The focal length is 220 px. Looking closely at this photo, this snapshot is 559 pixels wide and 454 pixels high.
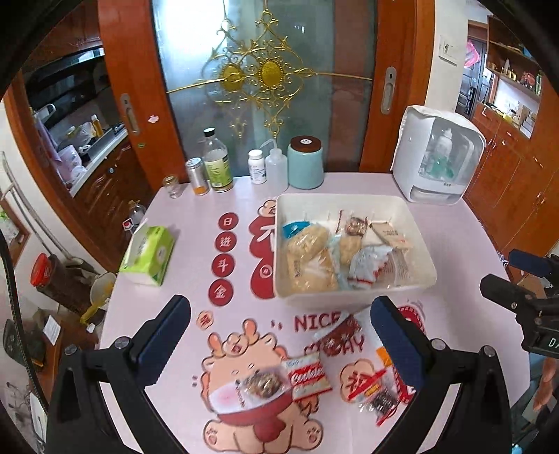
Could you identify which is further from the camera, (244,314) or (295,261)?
(295,261)

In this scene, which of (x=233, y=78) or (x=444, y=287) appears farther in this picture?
(x=233, y=78)

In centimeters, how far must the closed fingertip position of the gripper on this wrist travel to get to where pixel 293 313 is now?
27.8

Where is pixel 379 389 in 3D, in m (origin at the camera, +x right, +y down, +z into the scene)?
(0.179, 0.269, 0.275)

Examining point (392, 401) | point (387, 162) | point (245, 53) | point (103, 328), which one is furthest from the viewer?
point (387, 162)

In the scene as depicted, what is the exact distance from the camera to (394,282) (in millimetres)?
377

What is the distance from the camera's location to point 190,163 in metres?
0.55

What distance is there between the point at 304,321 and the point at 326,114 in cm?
56.2

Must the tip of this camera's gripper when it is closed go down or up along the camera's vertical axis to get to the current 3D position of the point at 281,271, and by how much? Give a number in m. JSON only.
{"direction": "down", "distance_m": 0.030}

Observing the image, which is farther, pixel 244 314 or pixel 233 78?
pixel 233 78

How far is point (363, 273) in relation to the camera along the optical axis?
36.1cm

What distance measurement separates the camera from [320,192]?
60.0cm

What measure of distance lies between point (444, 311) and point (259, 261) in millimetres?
438

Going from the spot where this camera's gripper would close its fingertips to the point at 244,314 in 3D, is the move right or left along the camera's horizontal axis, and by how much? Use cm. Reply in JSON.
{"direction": "left", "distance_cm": 6.3}

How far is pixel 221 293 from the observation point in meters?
0.42

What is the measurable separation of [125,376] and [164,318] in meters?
0.04

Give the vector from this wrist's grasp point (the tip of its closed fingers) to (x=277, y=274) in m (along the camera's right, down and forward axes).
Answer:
(0.000, 0.030, 0.236)

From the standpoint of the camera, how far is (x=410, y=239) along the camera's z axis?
415 mm

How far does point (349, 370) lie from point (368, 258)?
20.5cm

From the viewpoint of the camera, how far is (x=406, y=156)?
51.2 centimetres

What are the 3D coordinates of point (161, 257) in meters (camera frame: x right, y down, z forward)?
(-0.264, 0.047, 0.436)

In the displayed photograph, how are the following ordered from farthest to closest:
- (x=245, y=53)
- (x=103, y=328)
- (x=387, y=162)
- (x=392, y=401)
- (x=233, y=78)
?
1. (x=387, y=162)
2. (x=233, y=78)
3. (x=245, y=53)
4. (x=103, y=328)
5. (x=392, y=401)

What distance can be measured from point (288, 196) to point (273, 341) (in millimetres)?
302

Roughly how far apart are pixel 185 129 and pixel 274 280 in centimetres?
52.6

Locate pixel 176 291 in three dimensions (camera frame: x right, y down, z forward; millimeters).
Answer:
(-220, 119, 419)

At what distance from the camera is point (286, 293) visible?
0.38 metres

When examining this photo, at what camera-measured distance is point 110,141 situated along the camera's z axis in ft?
3.61
